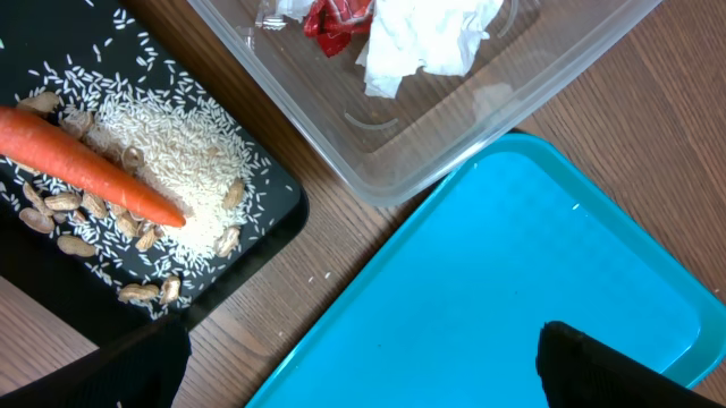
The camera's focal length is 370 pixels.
Are my finger tips less than 0.23 m off from the black tray at 51,28? Return a boolean.
false
Does the carrot at 36,143 lie on the left-hand or right-hand side of the gripper?
left
Would the gripper still be short of the carrot at 36,143 after advancing 0.07 m in the direction it points? Return a boolean.
true
